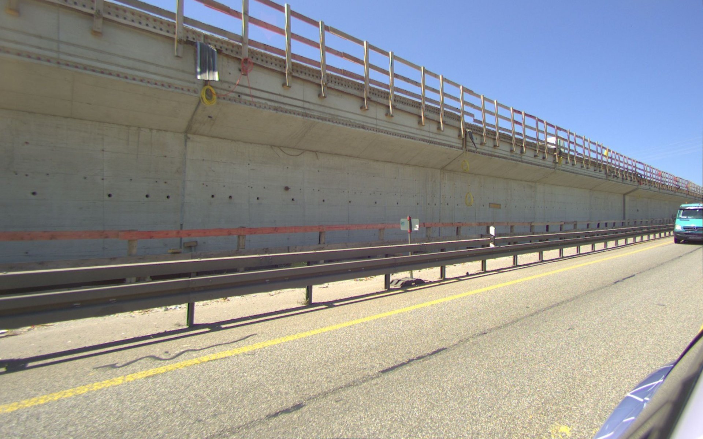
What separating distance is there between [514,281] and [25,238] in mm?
9437

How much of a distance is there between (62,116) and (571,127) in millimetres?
23947

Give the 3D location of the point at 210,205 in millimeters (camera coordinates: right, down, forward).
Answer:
(-3386, -234, 9033)

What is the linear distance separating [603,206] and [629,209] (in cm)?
752

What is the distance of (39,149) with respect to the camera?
22.8ft

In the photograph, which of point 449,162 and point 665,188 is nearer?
point 449,162

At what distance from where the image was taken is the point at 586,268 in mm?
10605

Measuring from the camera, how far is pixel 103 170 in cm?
759

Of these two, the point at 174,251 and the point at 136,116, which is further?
the point at 136,116

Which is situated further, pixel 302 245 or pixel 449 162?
pixel 449 162

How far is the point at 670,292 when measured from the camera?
7.21 metres

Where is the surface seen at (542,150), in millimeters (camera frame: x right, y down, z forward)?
(10376, -3304, 19292)

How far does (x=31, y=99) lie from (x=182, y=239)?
377 cm

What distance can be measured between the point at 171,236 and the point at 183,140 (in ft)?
8.70

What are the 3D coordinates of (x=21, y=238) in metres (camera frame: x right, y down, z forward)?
(-5.08, 0.35, 5.68)

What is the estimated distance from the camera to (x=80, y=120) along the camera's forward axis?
7356 mm

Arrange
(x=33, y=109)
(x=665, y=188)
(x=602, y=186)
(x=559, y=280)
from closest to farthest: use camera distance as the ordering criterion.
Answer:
(x=33, y=109)
(x=559, y=280)
(x=602, y=186)
(x=665, y=188)

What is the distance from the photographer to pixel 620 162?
28.7m

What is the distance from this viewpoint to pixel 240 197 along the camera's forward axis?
9.56m

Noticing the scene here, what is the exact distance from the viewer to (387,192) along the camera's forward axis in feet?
43.3

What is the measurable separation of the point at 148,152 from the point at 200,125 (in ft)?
4.21

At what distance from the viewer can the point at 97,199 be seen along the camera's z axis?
752 cm

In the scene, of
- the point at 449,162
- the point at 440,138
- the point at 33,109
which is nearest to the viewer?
the point at 33,109
